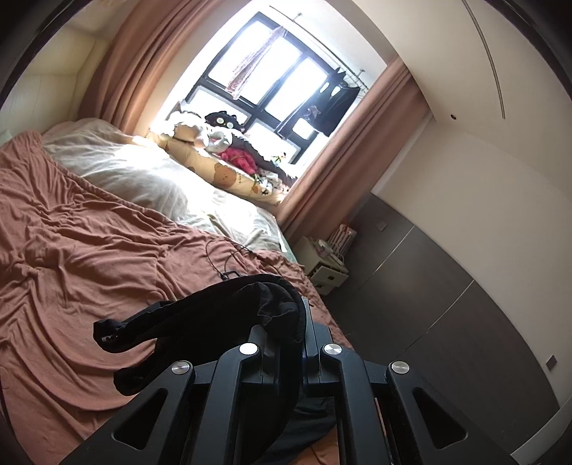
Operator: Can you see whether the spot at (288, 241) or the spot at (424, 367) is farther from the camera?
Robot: That's the spot at (288, 241).
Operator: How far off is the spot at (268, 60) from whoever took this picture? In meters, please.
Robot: I'd say 1.53 meters.
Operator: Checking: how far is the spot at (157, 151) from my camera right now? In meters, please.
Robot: 1.01 meters from the camera.
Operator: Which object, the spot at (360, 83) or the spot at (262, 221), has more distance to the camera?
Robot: It's the spot at (360, 83).
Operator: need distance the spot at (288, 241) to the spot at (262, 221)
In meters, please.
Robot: approx 0.47 meters
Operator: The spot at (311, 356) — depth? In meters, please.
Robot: Its depth is about 0.08 meters.
